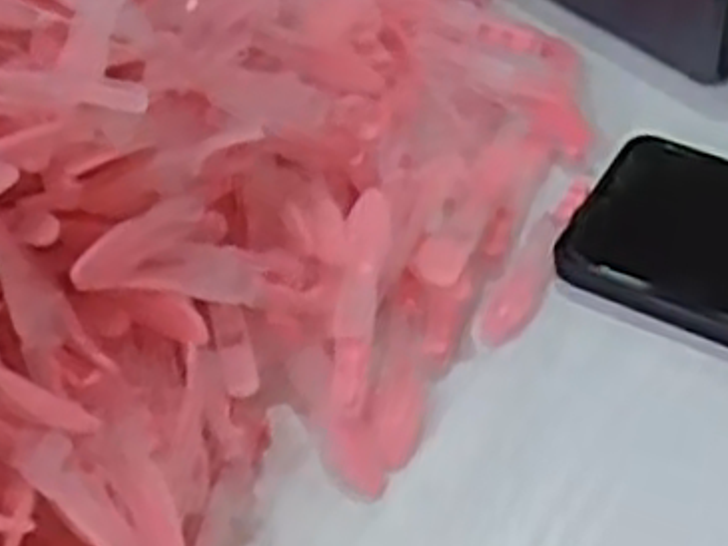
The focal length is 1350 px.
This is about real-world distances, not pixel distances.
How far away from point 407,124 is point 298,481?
0.512ft

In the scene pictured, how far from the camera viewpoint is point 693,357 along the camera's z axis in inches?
17.59

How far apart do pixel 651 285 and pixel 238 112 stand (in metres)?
0.149

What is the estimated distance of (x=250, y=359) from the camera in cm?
42.5

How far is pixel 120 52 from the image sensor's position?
1.463 ft

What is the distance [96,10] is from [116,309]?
9.7 centimetres

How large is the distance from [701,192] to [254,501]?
0.194 m

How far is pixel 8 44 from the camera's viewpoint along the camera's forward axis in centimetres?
44.2

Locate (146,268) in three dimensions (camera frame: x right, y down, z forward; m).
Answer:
(-0.068, -0.002, 0.425)

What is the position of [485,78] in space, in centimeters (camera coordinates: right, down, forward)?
(4.7, -7.4, 51.4)

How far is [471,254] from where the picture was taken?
0.461 metres

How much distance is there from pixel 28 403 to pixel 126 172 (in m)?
0.085

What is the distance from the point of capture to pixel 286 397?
44.0cm

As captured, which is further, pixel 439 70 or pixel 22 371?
pixel 439 70

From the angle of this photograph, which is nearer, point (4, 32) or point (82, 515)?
point (82, 515)

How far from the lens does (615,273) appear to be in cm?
45.4

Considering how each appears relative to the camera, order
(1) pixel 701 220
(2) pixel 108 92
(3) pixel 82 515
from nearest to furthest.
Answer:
(3) pixel 82 515 → (2) pixel 108 92 → (1) pixel 701 220

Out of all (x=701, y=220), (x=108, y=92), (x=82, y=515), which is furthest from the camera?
(x=701, y=220)

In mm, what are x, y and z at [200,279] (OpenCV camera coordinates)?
(-52, 2, 430)

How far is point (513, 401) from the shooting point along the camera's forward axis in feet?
1.451

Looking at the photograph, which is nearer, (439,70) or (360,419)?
(360,419)

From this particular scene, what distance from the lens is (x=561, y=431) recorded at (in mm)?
434

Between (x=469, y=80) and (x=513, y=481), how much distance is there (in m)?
0.165
